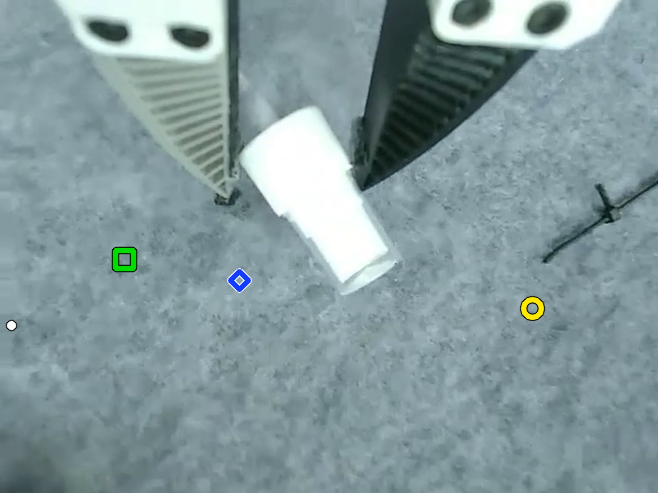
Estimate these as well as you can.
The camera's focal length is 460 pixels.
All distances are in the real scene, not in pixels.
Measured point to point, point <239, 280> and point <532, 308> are ten centimetres apart.
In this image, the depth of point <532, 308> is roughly fifteen centimetres.
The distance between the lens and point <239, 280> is fourteen centimetres.
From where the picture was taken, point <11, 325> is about twelve centimetres away.
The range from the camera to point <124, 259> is thirteen centimetres.
